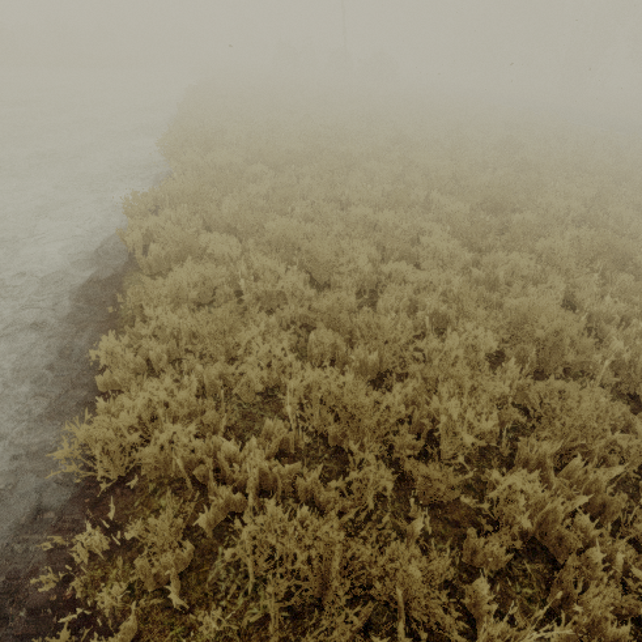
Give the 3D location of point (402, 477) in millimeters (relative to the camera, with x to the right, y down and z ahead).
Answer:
(674, 1264, 3512)

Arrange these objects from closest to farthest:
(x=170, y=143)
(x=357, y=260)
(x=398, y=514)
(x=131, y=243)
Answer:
(x=398, y=514) < (x=357, y=260) < (x=131, y=243) < (x=170, y=143)

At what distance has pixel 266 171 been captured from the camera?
30.2 ft

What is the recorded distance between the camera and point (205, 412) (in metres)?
3.49

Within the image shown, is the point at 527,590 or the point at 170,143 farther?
the point at 170,143

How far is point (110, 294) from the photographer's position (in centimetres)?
556

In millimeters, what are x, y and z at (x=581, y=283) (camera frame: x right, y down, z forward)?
(3796, -567, 5884)

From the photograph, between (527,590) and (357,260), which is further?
(357,260)

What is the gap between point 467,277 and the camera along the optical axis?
5769mm

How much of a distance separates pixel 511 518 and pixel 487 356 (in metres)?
2.20

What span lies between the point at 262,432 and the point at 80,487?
1392 mm

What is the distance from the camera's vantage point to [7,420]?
3.93 m

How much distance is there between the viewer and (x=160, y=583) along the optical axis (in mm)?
2786

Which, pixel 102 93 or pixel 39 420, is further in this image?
pixel 102 93

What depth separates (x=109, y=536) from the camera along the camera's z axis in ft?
10.1

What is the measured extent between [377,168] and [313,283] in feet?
18.3

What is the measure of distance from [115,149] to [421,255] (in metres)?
10.2

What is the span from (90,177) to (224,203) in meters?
4.14

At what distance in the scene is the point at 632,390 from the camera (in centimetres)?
444

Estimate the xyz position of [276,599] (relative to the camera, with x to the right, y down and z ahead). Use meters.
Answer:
(-0.24, 1.55, 2.51)

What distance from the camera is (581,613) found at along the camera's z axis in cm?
246

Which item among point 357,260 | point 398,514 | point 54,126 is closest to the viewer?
point 398,514
